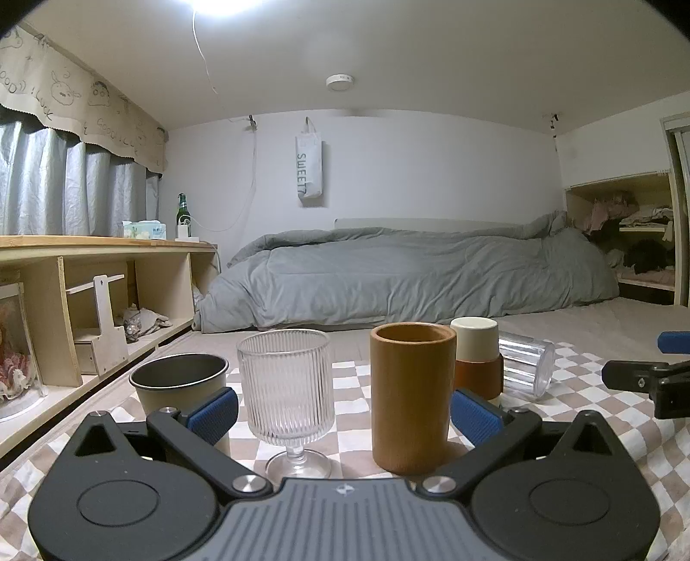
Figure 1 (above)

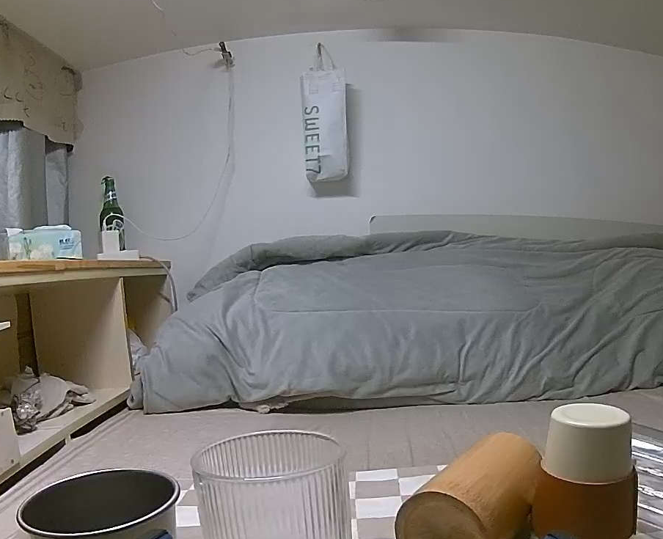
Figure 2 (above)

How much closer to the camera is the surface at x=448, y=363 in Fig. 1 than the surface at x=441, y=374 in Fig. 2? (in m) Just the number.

0.827

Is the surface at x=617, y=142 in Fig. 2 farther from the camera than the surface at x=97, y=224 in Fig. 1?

yep

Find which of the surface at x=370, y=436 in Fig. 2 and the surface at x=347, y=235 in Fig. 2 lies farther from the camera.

surface at x=347, y=235 in Fig. 2

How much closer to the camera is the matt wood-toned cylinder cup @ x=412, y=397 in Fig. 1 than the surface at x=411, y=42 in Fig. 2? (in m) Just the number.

1.259

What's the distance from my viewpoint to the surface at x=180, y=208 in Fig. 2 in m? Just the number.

1.504

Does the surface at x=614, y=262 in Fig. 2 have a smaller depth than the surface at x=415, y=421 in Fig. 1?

nope

